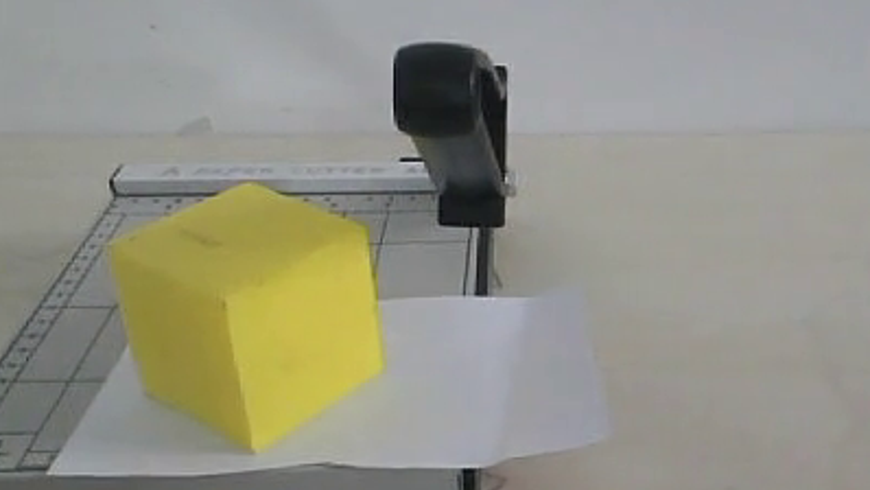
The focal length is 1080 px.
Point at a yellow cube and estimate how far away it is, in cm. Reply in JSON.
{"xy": [245, 292], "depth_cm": 33.6}
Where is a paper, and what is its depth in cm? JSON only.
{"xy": [488, 381], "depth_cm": 39.8}
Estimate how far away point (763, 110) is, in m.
0.667
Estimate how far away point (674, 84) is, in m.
0.658
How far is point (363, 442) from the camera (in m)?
0.369
